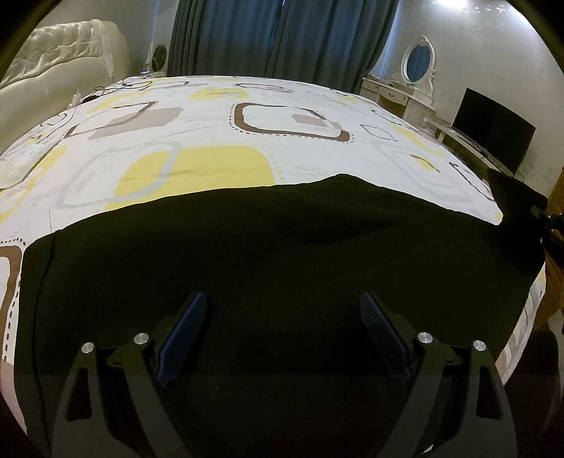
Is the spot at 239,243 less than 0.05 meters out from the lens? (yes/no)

no

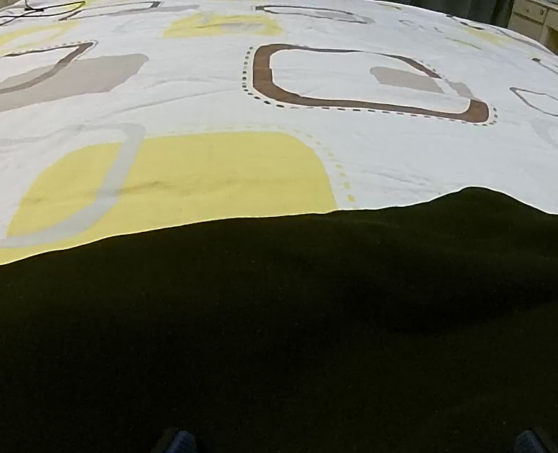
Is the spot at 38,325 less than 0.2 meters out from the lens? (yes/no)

yes

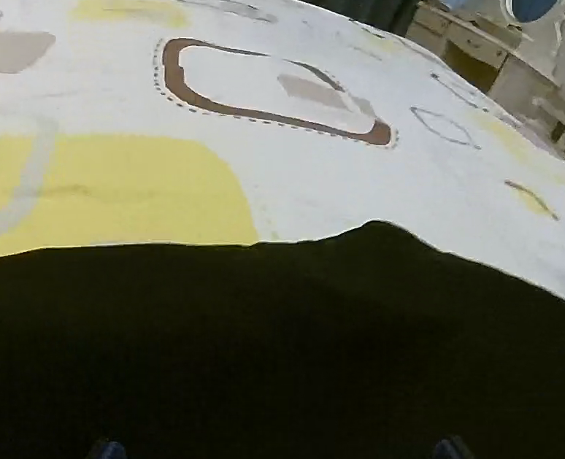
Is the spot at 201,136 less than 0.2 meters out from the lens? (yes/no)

no

